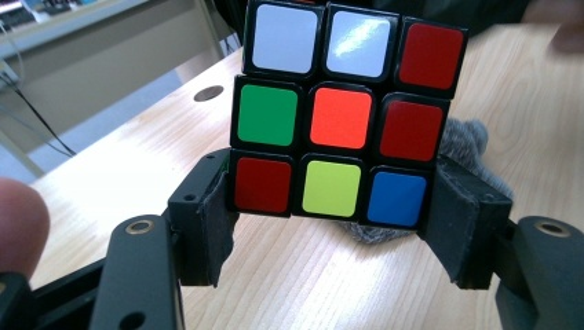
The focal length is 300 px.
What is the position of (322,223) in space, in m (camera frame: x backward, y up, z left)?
(-0.228, -0.044, -0.024)

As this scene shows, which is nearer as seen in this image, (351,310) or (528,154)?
(351,310)

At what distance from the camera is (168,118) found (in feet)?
1.416

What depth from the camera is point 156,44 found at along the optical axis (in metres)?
1.543

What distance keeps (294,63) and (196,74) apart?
216.9 cm

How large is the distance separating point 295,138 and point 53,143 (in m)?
1.590

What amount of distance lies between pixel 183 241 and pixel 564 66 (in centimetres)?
40.6

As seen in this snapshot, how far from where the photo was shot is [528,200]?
0.667 feet

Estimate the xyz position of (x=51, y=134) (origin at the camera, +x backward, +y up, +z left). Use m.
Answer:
(-1.264, 0.133, 1.023)

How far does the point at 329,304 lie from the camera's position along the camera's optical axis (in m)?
0.181

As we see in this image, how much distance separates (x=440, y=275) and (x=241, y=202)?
147 mm

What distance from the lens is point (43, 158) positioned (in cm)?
130.9

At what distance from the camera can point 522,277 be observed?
0.207ft

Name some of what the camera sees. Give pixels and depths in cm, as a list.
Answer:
- colour cube (345, 112): 8.3 cm

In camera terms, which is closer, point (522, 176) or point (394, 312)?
point (394, 312)

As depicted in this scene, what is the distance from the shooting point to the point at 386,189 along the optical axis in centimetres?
8.5

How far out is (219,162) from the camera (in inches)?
3.68

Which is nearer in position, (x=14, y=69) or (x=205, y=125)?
(x=205, y=125)
